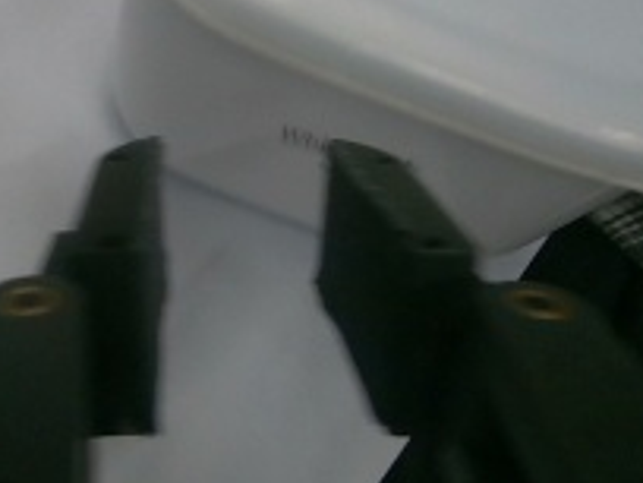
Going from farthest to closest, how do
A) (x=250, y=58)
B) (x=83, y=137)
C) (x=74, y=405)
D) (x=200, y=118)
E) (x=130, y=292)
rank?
(x=83, y=137) → (x=200, y=118) → (x=250, y=58) → (x=130, y=292) → (x=74, y=405)

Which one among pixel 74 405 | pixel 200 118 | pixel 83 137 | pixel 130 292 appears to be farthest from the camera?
pixel 83 137

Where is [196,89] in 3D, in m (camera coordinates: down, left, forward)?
(-0.026, 0.022, 0.116)

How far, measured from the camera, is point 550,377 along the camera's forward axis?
69mm

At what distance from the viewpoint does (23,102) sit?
14.8cm

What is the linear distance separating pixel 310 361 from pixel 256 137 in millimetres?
52

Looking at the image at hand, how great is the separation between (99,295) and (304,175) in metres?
0.07

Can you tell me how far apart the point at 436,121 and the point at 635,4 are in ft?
0.16

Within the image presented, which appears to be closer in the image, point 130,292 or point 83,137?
point 130,292

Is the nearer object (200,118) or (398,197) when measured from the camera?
(398,197)

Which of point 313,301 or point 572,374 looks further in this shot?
point 313,301

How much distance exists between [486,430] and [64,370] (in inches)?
1.66

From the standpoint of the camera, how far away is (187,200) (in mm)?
154

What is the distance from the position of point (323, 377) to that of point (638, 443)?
0.302 ft

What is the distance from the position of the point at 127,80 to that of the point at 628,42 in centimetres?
8.8

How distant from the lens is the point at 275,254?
15.7 cm

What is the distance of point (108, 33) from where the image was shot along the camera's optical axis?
0.17 meters

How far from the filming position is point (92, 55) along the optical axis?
0.526 ft

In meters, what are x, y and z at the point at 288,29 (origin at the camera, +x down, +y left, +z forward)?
(-0.029, 0.005, 0.095)

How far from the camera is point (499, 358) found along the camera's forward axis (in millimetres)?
73

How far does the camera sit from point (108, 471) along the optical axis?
124 mm

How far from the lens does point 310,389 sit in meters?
0.15

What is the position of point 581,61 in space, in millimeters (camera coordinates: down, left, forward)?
(-27, -39, 111)
